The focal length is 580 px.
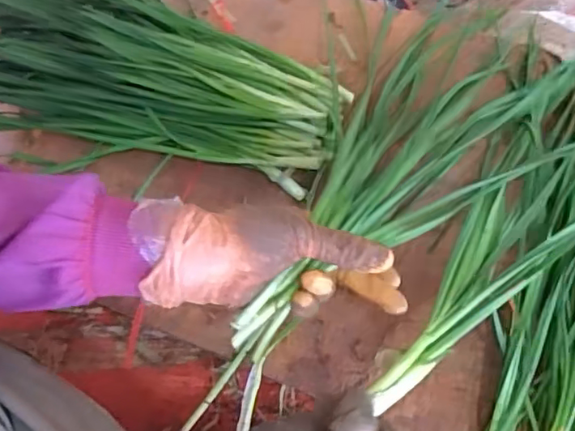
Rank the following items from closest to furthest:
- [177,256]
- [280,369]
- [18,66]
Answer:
[177,256]
[280,369]
[18,66]

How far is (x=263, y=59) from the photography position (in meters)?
0.539

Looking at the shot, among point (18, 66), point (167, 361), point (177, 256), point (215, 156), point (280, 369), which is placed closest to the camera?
point (177, 256)

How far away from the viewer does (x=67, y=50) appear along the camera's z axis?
0.563m

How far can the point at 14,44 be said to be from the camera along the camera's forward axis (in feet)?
1.904

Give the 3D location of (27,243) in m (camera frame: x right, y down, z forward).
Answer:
(-0.150, 0.016, 0.331)

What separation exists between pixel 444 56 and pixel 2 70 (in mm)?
443

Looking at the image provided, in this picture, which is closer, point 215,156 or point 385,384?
point 385,384

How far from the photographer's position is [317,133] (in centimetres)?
52.1

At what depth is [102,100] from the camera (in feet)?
1.786

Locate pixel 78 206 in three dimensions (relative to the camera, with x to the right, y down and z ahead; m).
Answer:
(-0.126, -0.005, 0.347)

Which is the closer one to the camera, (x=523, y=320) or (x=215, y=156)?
(x=523, y=320)

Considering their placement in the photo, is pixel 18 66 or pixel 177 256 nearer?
pixel 177 256

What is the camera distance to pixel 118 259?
35.8 centimetres

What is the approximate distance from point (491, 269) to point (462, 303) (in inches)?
1.38

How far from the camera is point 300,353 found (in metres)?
0.470

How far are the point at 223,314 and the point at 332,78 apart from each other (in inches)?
9.35

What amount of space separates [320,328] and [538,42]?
0.372 m

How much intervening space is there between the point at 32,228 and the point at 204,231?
9.9 cm

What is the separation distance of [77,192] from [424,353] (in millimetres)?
238

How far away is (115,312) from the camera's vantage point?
0.827 m

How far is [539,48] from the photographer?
58.9 cm

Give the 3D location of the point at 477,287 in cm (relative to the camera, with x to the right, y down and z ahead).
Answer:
(12.7, 4.8, 39.2)
